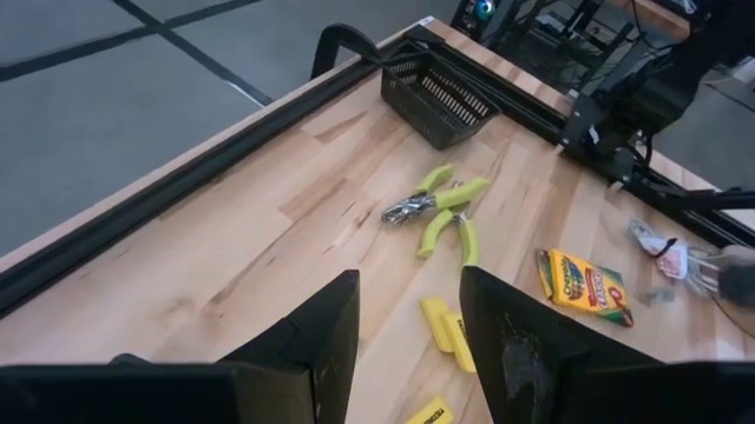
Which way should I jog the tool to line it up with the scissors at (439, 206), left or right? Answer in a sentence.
It's right for the scissors at (439, 206).

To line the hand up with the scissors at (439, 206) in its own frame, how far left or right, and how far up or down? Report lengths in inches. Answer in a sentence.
Shift 2.2 inches to the right and 3.3 inches down.

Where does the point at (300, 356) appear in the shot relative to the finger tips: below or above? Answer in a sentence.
In the shot, the point at (300, 356) is below the finger tips.

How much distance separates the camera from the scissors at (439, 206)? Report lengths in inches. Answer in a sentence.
I'd estimate 17.2 inches.

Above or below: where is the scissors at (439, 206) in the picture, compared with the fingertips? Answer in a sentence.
The scissors at (439, 206) appears above the fingertips in the picture.

